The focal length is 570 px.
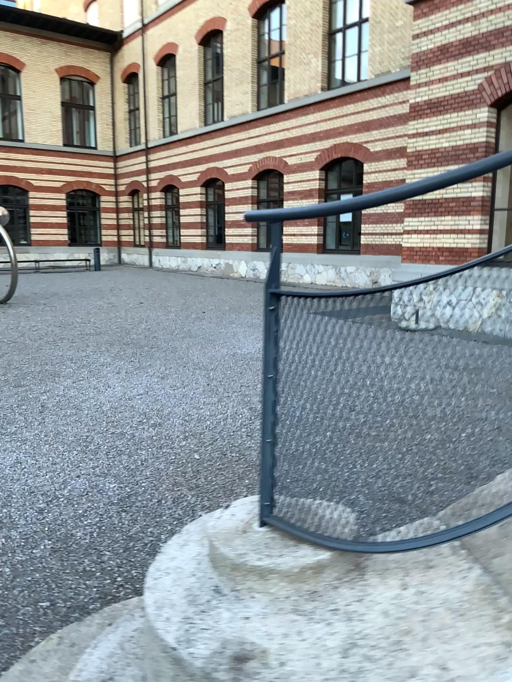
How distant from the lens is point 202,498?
11.1 feet

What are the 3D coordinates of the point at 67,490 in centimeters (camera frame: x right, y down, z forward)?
(-115, 96, 346)

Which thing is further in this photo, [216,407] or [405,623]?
[216,407]

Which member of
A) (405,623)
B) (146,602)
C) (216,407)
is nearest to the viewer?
(405,623)

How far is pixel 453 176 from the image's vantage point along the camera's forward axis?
4.05 feet

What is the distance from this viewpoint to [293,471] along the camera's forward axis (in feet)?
5.10

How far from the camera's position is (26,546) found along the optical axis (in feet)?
9.44

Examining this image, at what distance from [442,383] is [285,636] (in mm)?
696

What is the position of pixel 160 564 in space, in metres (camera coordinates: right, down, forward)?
(-0.27, 0.65, 1.60)

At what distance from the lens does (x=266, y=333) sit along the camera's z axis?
148 cm

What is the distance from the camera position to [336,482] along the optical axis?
4.90ft

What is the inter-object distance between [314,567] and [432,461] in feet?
1.37

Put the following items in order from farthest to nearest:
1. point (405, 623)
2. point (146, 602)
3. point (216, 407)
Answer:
point (216, 407) → point (146, 602) → point (405, 623)

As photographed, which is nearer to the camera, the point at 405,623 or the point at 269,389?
the point at 405,623

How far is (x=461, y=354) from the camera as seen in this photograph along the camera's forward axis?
4.41 ft

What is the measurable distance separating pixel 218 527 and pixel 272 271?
75 cm

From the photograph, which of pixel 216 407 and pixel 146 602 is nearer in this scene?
pixel 146 602

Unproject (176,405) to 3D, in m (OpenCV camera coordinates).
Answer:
(-0.68, 0.62, 4.91)

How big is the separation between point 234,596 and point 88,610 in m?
1.29

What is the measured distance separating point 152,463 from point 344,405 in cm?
263

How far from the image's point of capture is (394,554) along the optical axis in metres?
1.51

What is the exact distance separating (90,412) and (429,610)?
391 centimetres

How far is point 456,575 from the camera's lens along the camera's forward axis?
1.41 m
